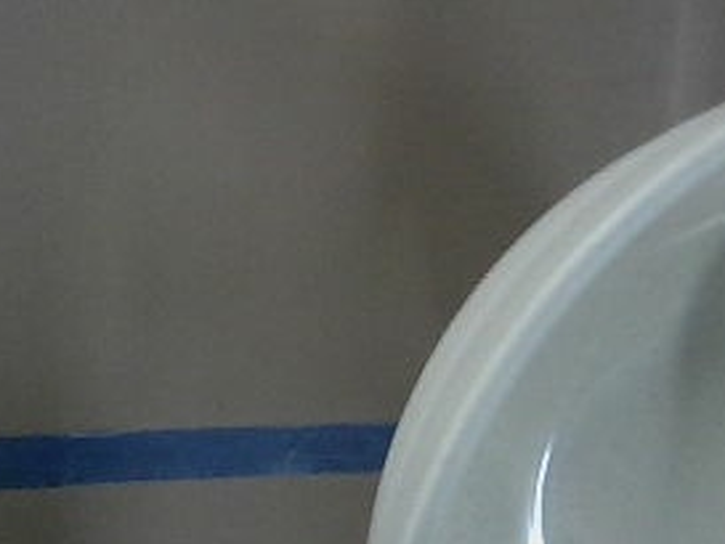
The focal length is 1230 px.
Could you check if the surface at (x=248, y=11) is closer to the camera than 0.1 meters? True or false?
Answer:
False
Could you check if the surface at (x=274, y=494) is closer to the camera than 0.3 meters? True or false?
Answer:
True
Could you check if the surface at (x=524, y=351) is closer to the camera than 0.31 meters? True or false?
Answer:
True
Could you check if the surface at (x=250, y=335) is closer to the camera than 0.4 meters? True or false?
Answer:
True
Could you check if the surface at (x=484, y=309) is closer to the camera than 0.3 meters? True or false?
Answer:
True
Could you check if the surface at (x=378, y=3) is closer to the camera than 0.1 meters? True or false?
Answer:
False
